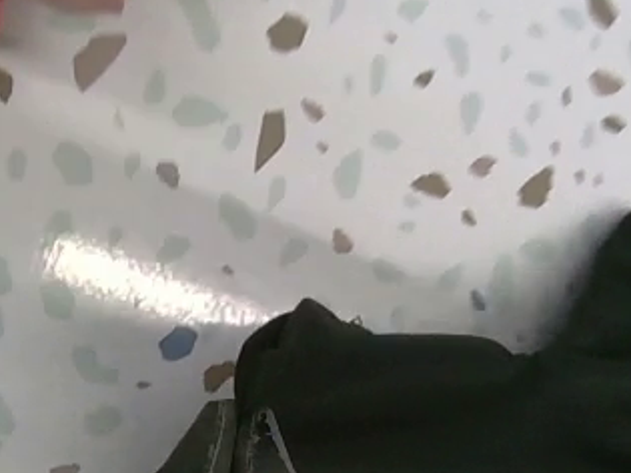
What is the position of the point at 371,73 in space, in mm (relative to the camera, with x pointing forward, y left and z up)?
(345, -24, 70)

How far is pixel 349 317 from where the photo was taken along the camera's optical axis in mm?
330

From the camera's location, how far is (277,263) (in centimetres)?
31.9

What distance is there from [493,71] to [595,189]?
7.9 centimetres

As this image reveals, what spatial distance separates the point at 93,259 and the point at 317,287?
0.09 metres

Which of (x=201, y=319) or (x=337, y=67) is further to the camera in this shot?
(x=337, y=67)

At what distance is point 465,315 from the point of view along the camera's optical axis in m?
0.35

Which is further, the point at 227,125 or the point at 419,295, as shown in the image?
the point at 419,295

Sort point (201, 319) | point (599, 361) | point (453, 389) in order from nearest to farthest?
1. point (201, 319)
2. point (453, 389)
3. point (599, 361)

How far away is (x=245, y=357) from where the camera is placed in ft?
1.01

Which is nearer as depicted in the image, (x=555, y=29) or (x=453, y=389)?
(x=453, y=389)

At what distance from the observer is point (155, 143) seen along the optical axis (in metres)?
0.30

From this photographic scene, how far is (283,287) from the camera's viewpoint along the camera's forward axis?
318 mm

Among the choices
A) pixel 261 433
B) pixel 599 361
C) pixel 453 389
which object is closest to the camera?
pixel 261 433

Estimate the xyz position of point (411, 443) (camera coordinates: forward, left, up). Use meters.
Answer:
(0.330, -0.041, -0.089)

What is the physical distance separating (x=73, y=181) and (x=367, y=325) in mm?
134

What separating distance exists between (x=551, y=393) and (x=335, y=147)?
0.15m

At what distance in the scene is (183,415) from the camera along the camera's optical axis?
0.972 feet

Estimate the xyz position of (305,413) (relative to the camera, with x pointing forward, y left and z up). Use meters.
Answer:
(0.308, 0.004, -0.071)

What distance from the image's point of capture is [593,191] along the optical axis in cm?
39.2

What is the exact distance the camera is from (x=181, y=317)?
0.983 ft

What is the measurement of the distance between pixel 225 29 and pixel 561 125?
0.565ft

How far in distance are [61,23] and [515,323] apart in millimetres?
235
